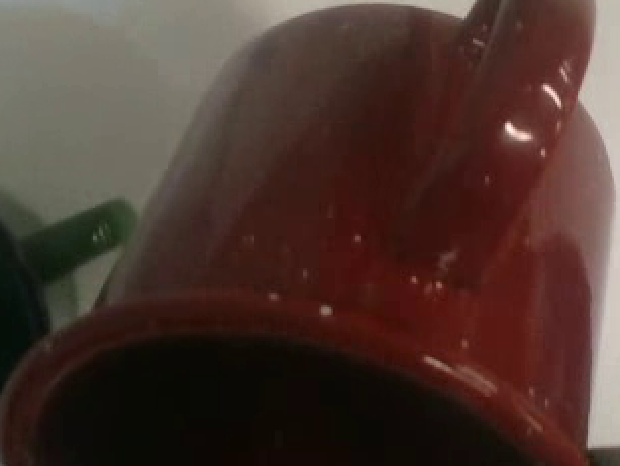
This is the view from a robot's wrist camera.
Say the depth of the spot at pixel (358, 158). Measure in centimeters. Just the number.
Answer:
16.6
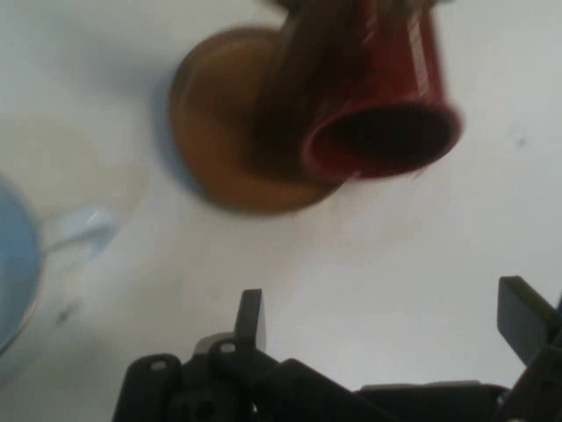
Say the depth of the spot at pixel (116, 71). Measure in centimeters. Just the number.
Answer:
39.0
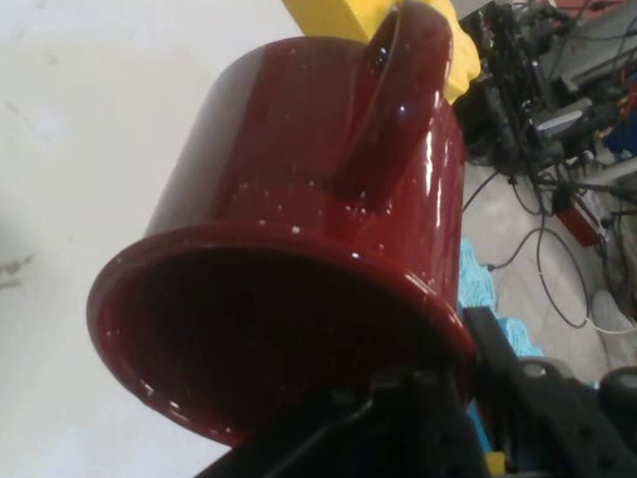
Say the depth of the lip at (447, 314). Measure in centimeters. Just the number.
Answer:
15.2
